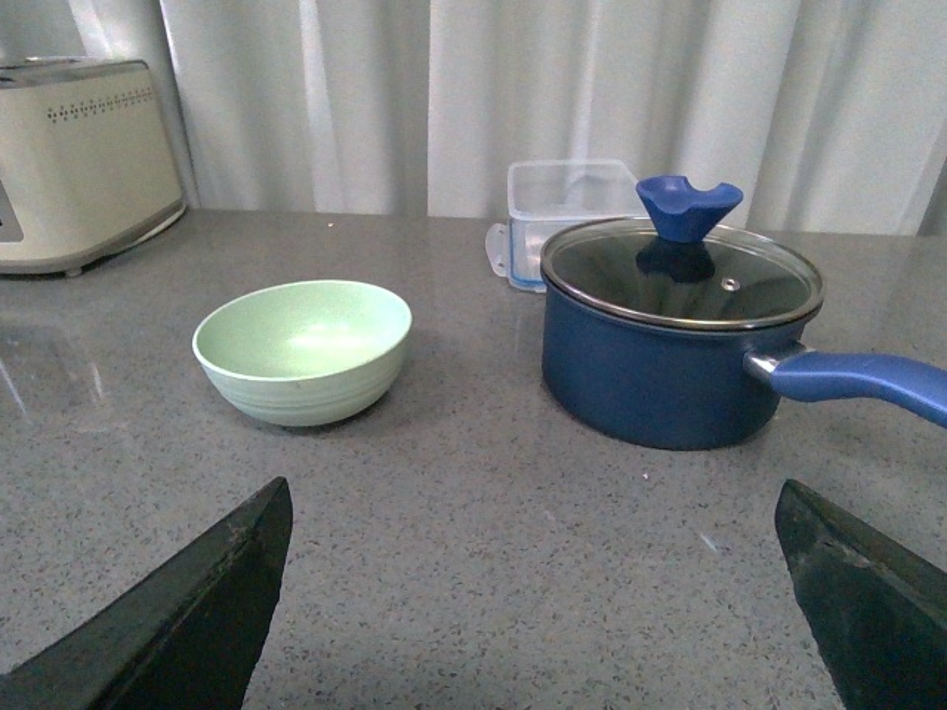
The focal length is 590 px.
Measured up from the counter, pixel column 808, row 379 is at 7.6 cm.
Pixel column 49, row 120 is 14.3 cm above the counter.
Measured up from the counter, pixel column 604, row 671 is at 0.0 cm.
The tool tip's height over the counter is 15.6 cm.
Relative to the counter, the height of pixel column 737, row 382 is 5.2 cm.
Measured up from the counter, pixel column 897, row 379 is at 9.2 cm.
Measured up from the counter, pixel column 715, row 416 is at 2.9 cm.
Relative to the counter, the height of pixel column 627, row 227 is 9.3 cm.
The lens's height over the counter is 22.7 cm.
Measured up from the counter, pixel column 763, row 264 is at 9.3 cm.
